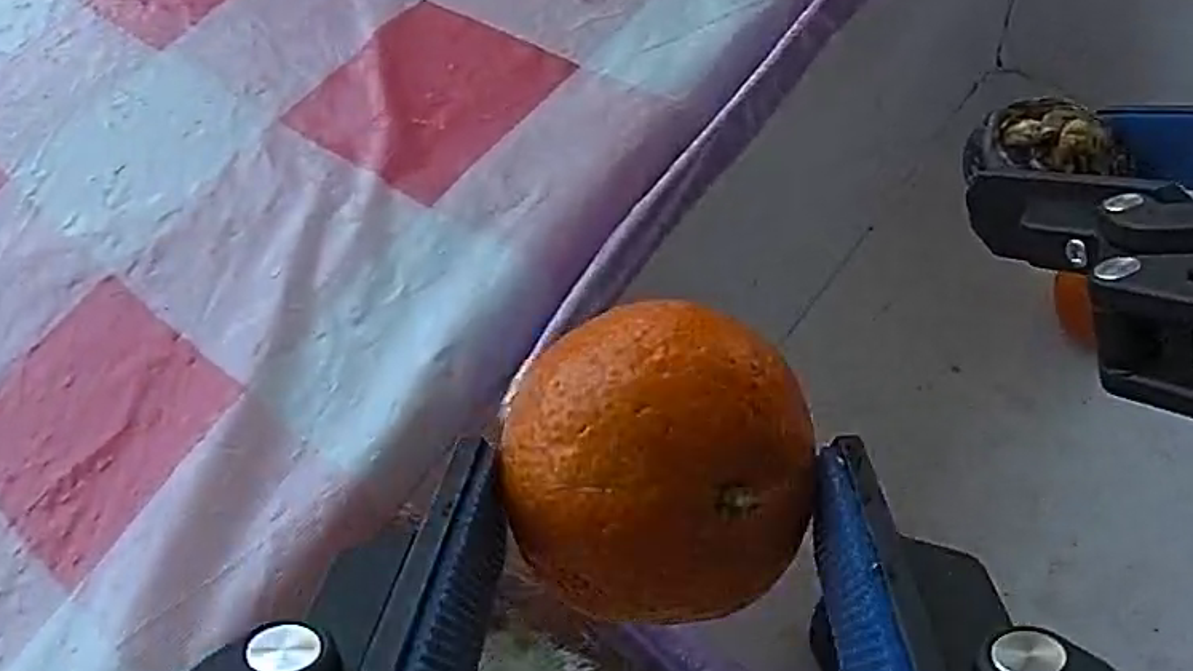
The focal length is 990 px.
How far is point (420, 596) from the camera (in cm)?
8.5
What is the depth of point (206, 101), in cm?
24.1
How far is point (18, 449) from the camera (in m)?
0.174
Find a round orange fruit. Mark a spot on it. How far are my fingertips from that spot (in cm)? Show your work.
Where the fingertips would meet: pixel (663, 482), depth ≈ 13.1 cm
Round orange fruit: pixel (655, 436), depth ≈ 11.0 cm
Ahead = object depth − fingertip depth = 11.0 − 13.1 = -2.1 cm
Right of the fingertips ≈ -0.1 cm
Down from the fingertips ≈ -1.1 cm
Distance = √(ahead² + right² + down²) = √((-2.1)² + (-0.1)² + (-1.1)²) = 2.4 cm
